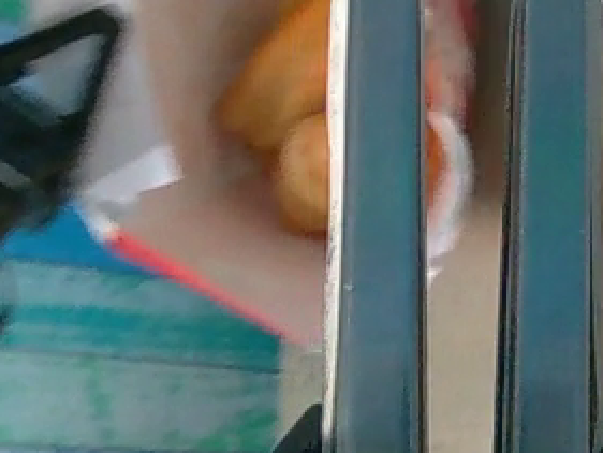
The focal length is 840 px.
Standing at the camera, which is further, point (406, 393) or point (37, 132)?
point (37, 132)

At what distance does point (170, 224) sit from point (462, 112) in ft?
0.588

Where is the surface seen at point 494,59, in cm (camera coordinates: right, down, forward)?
(12.2, -10.6, 51.7)

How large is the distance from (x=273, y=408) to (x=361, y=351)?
0.812 m

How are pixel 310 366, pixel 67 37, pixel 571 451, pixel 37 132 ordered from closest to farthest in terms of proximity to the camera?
pixel 571 451, pixel 37 132, pixel 67 37, pixel 310 366

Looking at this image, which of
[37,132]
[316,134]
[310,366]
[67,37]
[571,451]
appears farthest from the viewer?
[310,366]

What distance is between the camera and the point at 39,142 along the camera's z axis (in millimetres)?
381

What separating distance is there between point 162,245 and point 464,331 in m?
0.195

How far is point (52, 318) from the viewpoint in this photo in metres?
0.821

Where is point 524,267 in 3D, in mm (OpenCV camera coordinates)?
(20, 4, 75)

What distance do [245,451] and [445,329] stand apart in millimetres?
376

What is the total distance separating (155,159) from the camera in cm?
42.2

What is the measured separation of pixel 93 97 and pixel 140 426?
481mm

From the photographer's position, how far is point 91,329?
830mm

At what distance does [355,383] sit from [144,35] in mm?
383

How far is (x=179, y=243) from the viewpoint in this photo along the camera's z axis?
0.435 meters

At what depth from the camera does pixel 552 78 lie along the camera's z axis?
77 millimetres

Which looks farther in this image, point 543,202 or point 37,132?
point 37,132

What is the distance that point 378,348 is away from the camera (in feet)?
0.247

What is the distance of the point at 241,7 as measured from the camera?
51.2cm

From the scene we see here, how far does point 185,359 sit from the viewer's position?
2.797 ft

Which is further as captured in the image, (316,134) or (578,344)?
(316,134)

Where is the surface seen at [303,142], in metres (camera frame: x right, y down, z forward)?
(0.002, -0.050, 0.503)
